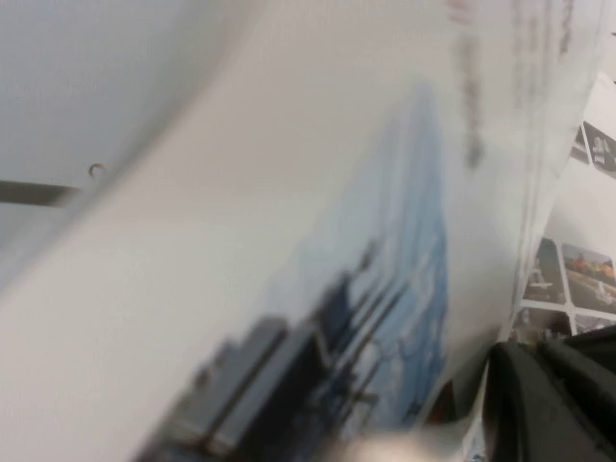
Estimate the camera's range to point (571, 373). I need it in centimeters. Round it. 10 centimeters.
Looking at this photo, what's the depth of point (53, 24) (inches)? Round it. 10 inches.
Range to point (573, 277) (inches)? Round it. 11 inches.
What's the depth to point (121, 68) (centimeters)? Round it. 26 centimeters.
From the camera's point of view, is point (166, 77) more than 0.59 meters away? No.
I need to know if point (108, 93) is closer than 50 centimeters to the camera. Yes.
